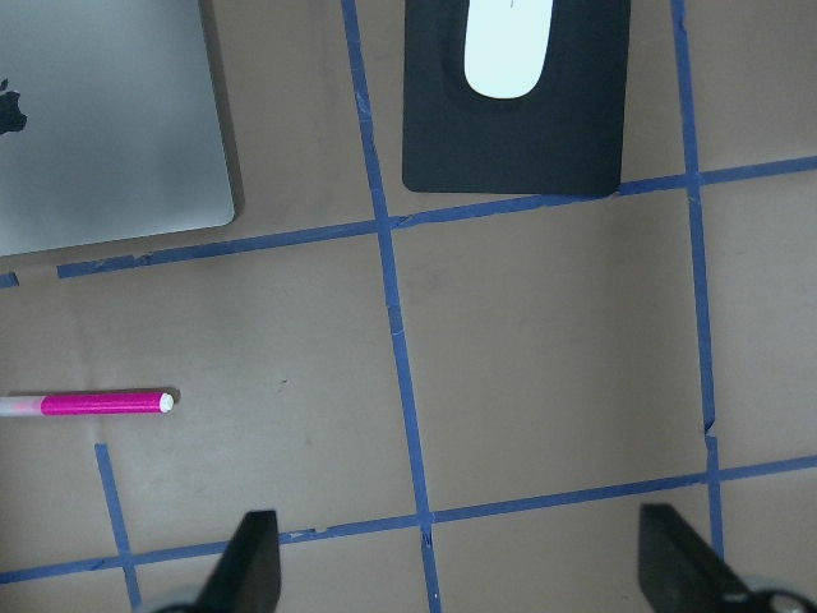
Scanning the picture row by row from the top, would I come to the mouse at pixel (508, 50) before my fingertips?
Yes.
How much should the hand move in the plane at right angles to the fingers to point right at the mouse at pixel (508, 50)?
Right: 5.7 cm, then up: 21.7 cm.
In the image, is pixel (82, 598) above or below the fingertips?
Below.
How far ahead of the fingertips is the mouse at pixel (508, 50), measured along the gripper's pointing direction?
About 28.4 cm.
